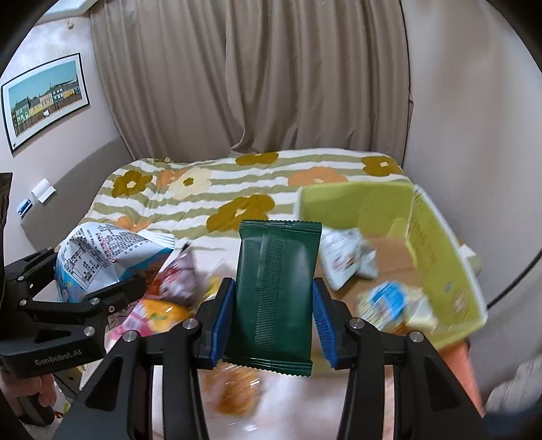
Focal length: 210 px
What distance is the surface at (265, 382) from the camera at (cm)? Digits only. 24.7
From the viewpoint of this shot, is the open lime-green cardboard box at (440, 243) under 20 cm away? nope
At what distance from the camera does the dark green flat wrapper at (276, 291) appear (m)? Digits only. 0.119
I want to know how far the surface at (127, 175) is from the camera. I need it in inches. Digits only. 46.2
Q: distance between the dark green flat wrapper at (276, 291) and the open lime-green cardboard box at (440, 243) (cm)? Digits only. 31.2
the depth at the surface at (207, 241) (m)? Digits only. 0.760
